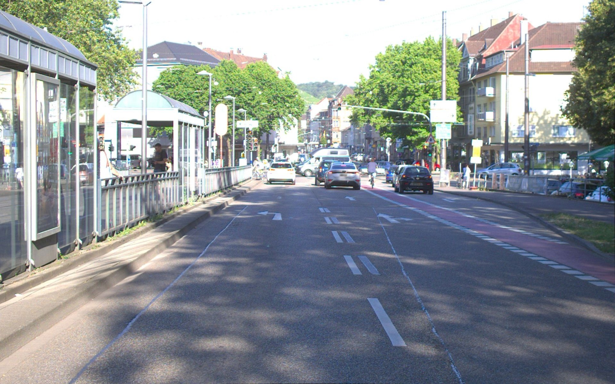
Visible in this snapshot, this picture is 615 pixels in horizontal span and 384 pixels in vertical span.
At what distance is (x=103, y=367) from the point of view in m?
8.19

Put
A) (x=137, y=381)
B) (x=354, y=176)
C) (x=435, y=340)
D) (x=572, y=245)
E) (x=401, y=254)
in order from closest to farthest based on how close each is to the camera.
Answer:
(x=137, y=381), (x=435, y=340), (x=401, y=254), (x=572, y=245), (x=354, y=176)

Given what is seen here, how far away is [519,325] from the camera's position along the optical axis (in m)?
10.4

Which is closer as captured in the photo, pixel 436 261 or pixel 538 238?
pixel 436 261

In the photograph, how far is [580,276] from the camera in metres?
15.2

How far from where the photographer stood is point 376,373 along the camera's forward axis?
314 inches

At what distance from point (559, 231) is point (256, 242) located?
811 cm

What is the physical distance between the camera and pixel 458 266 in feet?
53.2

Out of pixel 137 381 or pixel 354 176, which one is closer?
pixel 137 381

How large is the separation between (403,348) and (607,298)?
456 cm

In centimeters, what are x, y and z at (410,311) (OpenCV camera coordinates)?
(109, 127, 1139)

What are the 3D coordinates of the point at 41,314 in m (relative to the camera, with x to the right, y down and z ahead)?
(-2.36, 1.12, 9.83)

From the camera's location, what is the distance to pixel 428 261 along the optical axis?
16729 millimetres

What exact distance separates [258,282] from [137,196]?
19.9 ft

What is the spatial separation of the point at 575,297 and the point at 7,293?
6.42 metres

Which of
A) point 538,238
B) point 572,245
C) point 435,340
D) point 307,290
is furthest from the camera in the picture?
point 538,238

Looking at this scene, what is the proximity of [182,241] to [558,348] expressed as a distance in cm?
1164

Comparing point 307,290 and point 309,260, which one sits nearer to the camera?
point 307,290

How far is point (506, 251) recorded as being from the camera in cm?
1889

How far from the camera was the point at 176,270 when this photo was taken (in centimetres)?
1505

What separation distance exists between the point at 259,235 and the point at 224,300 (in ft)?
31.9

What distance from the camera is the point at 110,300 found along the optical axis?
39.0 ft

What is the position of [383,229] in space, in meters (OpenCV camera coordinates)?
(1.73, 0.90, 24.19)
